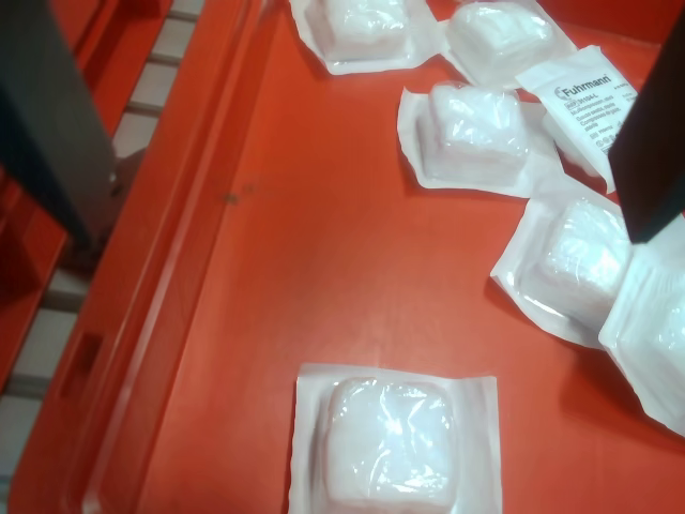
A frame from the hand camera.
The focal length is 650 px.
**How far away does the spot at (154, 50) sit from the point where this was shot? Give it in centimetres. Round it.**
37 cm

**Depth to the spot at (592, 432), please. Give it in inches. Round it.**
11 in

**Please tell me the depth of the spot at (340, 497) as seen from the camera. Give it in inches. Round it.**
9 in

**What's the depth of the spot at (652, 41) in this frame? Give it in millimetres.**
439 mm

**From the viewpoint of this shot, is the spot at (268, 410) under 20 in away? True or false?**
true

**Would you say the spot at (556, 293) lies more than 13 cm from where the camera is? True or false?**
true

